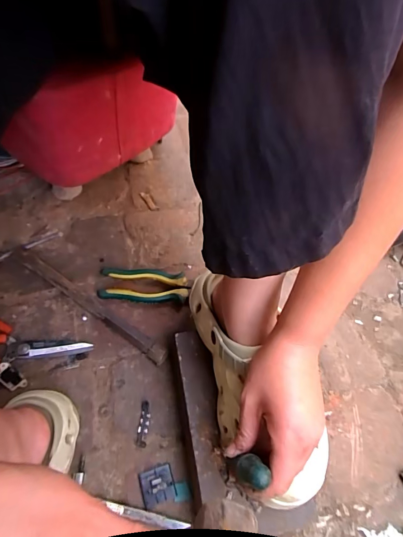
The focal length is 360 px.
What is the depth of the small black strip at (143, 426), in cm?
44.8
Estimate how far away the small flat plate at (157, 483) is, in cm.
41.4
